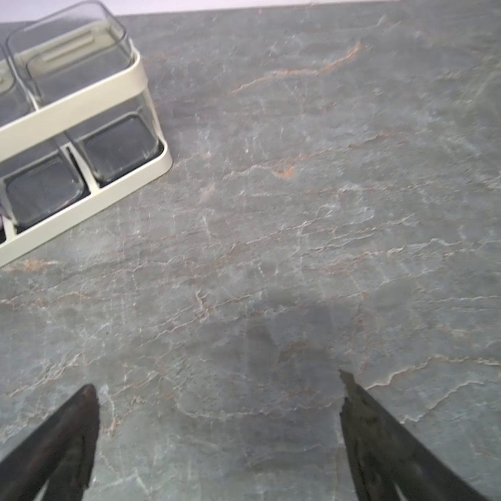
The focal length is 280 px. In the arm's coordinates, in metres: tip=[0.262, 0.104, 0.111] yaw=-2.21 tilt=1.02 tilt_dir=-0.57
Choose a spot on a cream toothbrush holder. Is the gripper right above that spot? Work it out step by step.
Cream toothbrush holder: at (32, 125)
Spot straight below the gripper: (236, 415)
Offset right in the picture: about -0.126 m
Offset up in the picture: about 0.154 m
Picture right, in the arm's axes = (cos(yaw), sin(yaw)) = (cos(-2.21), sin(-2.21)) = (-0.597, -0.803)
Picture up, in the arm's axes = (-sin(yaw), cos(yaw)) = (0.803, -0.597)
Move = offset right * picture right + offset up * picture up = -0.126 * (-0.597, -0.803) + 0.154 * (0.803, -0.597) = (0.199, 0.009) m
New position = tip + move = (0.262, 0.104) + (0.199, 0.009) = (0.461, 0.113) m
Length of the move = sqrt(0.199^2 + 0.009^2) = 0.199 m
Lined up (within 0.02 m)? 0.199 >= 0.02, so no
